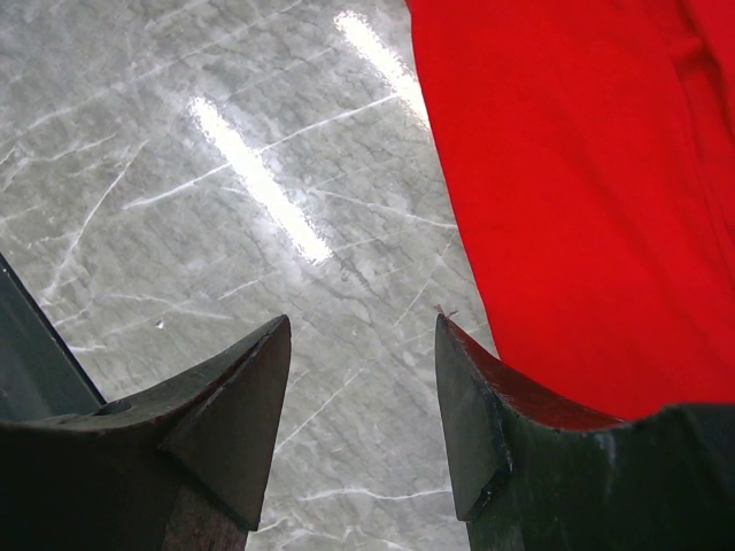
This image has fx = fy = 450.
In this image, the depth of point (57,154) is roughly 0.315 m.
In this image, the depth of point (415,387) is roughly 0.266 m.
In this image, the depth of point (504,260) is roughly 0.244 m.
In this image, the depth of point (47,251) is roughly 0.322 m.
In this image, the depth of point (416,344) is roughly 0.265 m.
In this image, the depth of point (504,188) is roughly 0.241 m.
